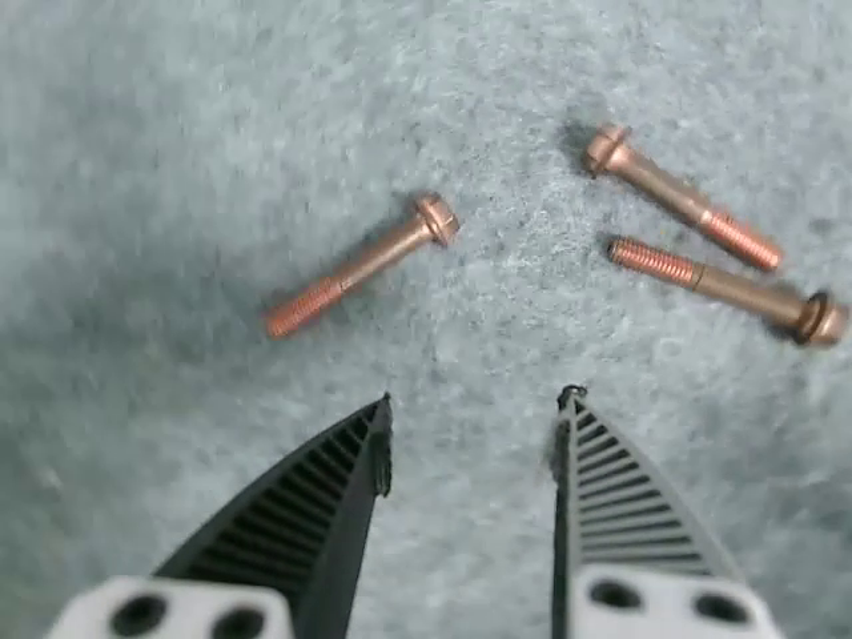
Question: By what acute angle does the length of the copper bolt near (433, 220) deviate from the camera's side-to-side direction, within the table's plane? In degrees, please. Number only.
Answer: 35

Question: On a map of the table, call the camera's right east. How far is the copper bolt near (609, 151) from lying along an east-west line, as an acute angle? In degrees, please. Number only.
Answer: 32

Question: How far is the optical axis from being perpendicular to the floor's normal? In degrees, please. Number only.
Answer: 80

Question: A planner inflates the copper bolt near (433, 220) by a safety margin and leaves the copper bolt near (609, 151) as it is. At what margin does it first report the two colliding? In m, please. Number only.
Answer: 0.048

